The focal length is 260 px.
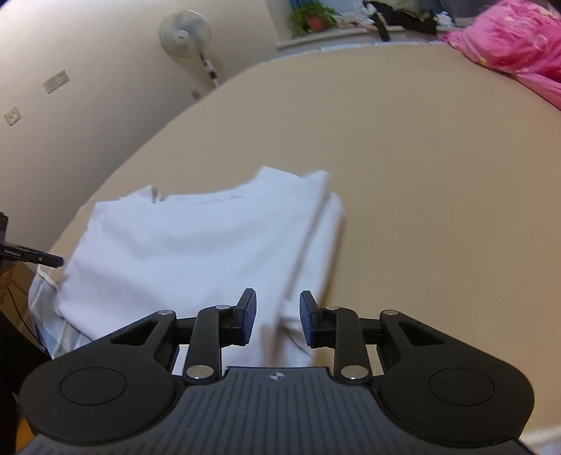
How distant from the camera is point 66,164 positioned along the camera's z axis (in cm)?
125.3

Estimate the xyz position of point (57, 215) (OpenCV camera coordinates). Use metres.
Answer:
(-1.435, -0.136, 1.252)

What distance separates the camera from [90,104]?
129.2 cm

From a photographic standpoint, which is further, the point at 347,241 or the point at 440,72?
the point at 440,72

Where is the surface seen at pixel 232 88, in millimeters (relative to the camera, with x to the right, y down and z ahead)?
(-205, -654, 1026)

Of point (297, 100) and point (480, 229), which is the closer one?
point (480, 229)

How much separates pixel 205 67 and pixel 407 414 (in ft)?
8.053

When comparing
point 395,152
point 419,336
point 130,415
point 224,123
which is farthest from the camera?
point 224,123

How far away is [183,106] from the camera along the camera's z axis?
2.011 meters

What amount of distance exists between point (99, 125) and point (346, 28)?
6.581 feet

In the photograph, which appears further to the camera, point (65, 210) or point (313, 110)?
point (65, 210)

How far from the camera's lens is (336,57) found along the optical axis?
973 mm

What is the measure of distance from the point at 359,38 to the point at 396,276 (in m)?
2.043

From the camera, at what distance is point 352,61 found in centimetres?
85.9

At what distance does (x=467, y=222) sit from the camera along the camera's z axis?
0.849ft

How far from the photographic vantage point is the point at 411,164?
356 mm

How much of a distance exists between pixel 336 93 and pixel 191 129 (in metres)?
0.475

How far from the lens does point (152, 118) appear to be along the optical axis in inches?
70.13

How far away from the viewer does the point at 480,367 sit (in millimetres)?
50

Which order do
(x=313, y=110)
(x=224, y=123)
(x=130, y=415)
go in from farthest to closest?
(x=224, y=123), (x=313, y=110), (x=130, y=415)

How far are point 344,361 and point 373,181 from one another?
0.332 metres

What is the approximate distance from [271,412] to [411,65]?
1003 millimetres

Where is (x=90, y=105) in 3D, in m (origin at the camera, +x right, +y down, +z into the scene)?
(-1.295, -0.902, 1.300)
